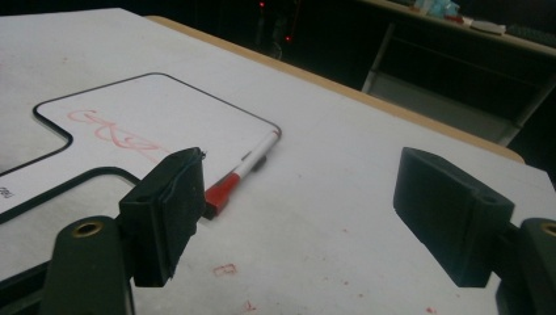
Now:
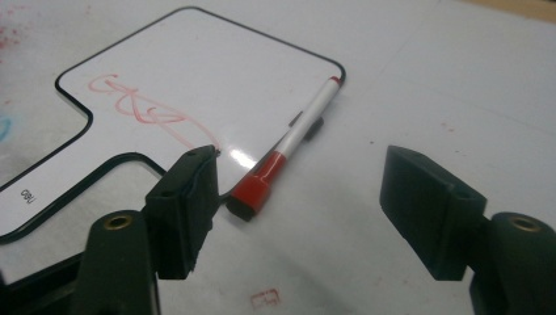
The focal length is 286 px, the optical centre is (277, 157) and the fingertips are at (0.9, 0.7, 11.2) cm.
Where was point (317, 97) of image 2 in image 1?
[262, 143]
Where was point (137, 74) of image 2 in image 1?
[114, 112]
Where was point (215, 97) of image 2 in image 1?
[183, 136]
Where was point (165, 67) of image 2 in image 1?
[140, 111]
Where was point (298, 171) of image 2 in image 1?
[248, 190]
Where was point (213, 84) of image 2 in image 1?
[181, 127]
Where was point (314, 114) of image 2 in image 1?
[260, 153]
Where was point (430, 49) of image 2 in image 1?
[338, 124]
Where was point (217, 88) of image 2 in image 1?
[184, 130]
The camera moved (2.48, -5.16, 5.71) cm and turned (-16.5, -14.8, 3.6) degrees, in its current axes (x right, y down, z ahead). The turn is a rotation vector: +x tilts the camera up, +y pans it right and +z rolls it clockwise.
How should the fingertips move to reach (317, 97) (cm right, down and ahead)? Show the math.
Match in image 1: (262, 143)
Lens distortion: small
Corrected for the turn = (262, 143) rotated by (16.5, 14.8, -3.6) degrees = (335, 54)
Disparity in y = 54 - 97 = -43 px
Pixels from centre = 54 - 157 = -103 px
Depth = (focal length * move down - pixels from centre * move ahead) / disparity = (286 * (-5.16) - (-103) * 5.71) / (-43) = (-1475.76 - (-588.13)) / (-43) = -887.63 / (-43) = 20.6 cm
Right of the camera = (x - centre x) * depth / focal length = (317 - 277) * 20.6 / 286 = 2.9 cm
Down from the camera = (y - centre y) * depth / focal length = (97 - 157) * 20.6 / 286 = -4.3 cm
Offset = (right, down, depth) - fingertips = (2.9, -4.3, 20.6) - (0.9, 0.7, 11.2) = (2.0, -5.0, 9.4) cm
Would the fingertips close on that exact spot? no
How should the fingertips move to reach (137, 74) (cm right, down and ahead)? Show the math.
Match in image 1: (114, 112)
Lens distortion: small
Corrected for the turn = (114, 112) rotated by (16.5, 14.8, -3.6) degrees = (188, 39)
Disparity in x = 188 - 137 = 51 px
Pixels from centre = 188 - 277 = -89 px
Depth = (focal length * move right - pixels from centre * move ahead) / disparity = (286 * 2.48 - (-89) * 5.71) / 51 = (709.28 - (-508.19)) / 51 = 1217.47 / 51 = 23.9 cm
Right of the camera = (x - centre x) * depth / focal length = (137 - 277) * 23.9 / 286 = -11.7 cm
Down from the camera = (y - centre y) * depth / focal length = (74 - 157) * 23.9 / 286 = -6.9 cm
Offset = (right, down, depth) - fingertips = (-11.7, -6.9, 23.9) - (0.9, 0.7, 11.2) = (-12.6, -7.6, 12.7) cm
Would the fingertips close on that exact spot? no
